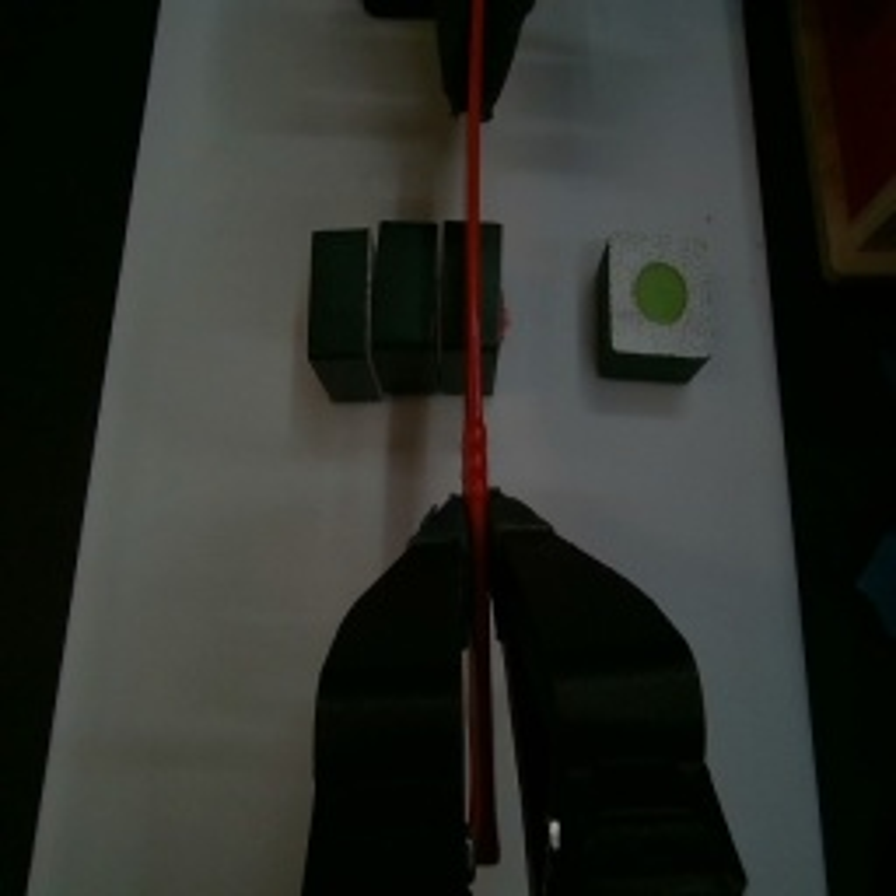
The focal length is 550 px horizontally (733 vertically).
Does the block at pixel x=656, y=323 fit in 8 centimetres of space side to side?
yes
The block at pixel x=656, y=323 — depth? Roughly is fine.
0.21 metres
